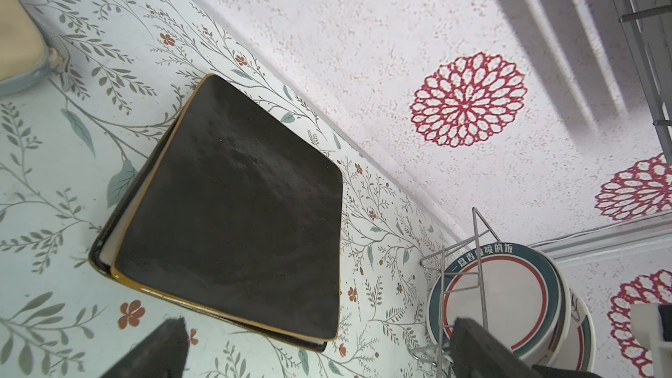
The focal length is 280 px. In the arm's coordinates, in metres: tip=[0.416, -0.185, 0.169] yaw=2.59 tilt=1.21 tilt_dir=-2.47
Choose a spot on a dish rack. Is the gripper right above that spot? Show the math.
Dish rack: at (432, 353)
Spot straight below the gripper: (152, 363)
Offset right in the image ≈ 0.374 m
Offset up in the image ≈ 0.021 m
Image right, in the arm's axes = (cos(yaw), sin(yaw)) = (cos(2.59), sin(2.59)) = (-0.852, 0.524)
Image up, in the arm's axes = (-sin(yaw), cos(yaw)) = (-0.524, -0.852)
Move = offset right × image right + offset up × image up = 0.374 × (-0.852, 0.524) + 0.021 × (-0.524, -0.852) = (-0.330, 0.178) m
New position = tip + move = (0.416, -0.185) + (-0.330, 0.178) = (0.086, -0.007) m
Length of the move = √((-0.330)² + 0.178²) = 0.375 m
Lined up (within 0.02 m)? 0.375 ≥ 0.02, so no
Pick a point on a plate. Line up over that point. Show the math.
Plate: at (522, 282)
Spot straight below the gripper: (152, 363)
Offset right in the image ≈ 0.367 m
Offset up in the image ≈ 0.084 m
Image right, in the arm's axes = (cos(yaw), sin(yaw)) = (cos(2.59), sin(2.59)) = (-0.852, 0.524)
Image up, in the arm's axes = (-sin(yaw), cos(yaw)) = (-0.524, -0.852)
Move = offset right × image right + offset up × image up = 0.367 × (-0.852, 0.524) + 0.084 × (-0.524, -0.852) = (-0.357, 0.121) m
New position = tip + move = (0.416, -0.185) + (-0.357, 0.121) = (0.059, -0.064) m
Length of the move = √((-0.357)² + 0.121²) = 0.377 m
Lined up before moving (within 0.02 m)? 0.377 ≥ 0.02, so no
